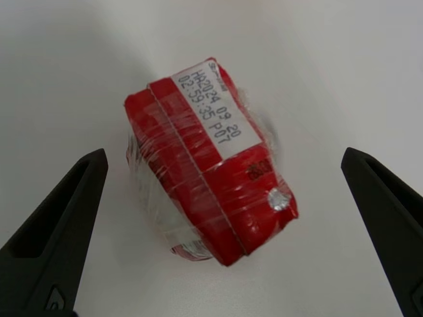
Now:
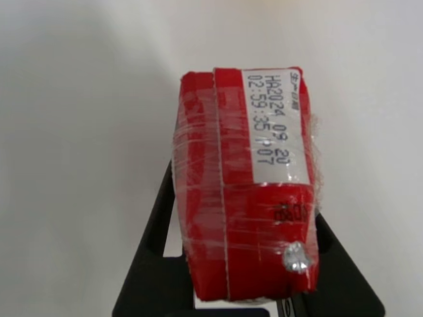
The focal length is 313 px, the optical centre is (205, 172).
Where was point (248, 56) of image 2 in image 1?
[228, 46]
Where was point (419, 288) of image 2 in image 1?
hidden
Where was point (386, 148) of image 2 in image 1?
[369, 132]
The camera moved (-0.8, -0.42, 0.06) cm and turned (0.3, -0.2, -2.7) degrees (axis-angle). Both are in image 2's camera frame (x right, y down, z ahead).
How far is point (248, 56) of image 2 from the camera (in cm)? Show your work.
In image 1: (228, 46)
Lens distortion: small
With the camera's turn undone = (228, 46) rotated by (-0.3, 0.2, 2.7) degrees = (235, 49)
Parallax in x = 235 − 248 = -13 px
Pixels from centre = 235 − 205 = 30 px
Depth = (focal length × move right − pixels from centre × move ahead) ÷ parallax = (313 × (-0.8) − 30 × 0.06) ÷ (-13) = (-250.4 − 1.8) ÷ (-13) = -252.2 ÷ (-13) = 19.4 cm
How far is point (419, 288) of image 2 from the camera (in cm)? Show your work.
In image 1: hidden, so can't triangulate
Estimated depth ≈ 17.3 cm
